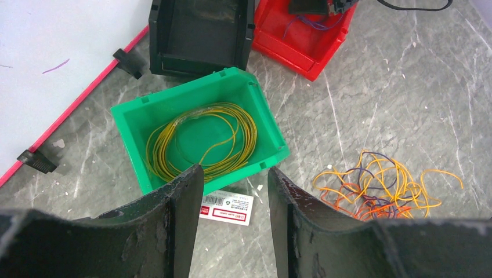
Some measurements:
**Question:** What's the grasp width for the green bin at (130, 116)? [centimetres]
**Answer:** around 11.9 centimetres

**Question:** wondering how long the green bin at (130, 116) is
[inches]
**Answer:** around 7.1 inches

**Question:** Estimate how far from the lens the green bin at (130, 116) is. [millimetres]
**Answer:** around 263 millimetres

